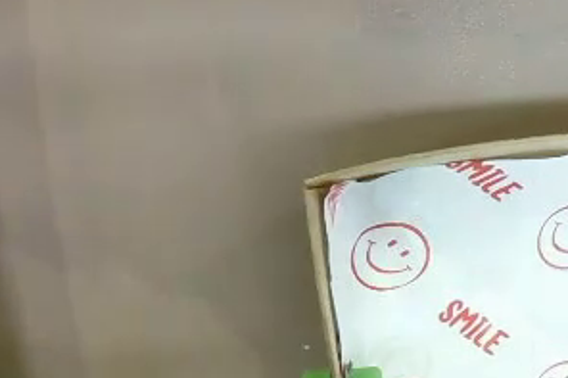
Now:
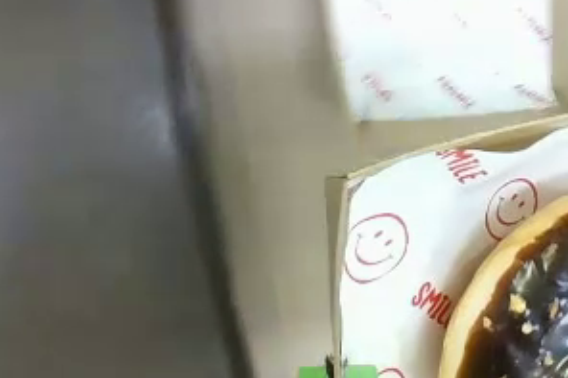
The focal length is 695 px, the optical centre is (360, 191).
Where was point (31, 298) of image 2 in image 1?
out of view
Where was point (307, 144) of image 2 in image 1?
out of view
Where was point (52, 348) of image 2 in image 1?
out of view
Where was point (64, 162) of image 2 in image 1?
out of view
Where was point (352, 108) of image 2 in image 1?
out of view
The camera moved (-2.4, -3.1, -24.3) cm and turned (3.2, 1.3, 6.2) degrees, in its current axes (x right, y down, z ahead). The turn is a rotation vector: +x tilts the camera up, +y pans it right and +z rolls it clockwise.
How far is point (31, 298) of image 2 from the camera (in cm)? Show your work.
In image 1: out of view, so can't triangulate
Depth by eye ≈ 37.9 cm
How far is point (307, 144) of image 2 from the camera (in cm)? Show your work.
In image 1: out of view, so can't triangulate
Depth by eye ≈ 38.3 cm
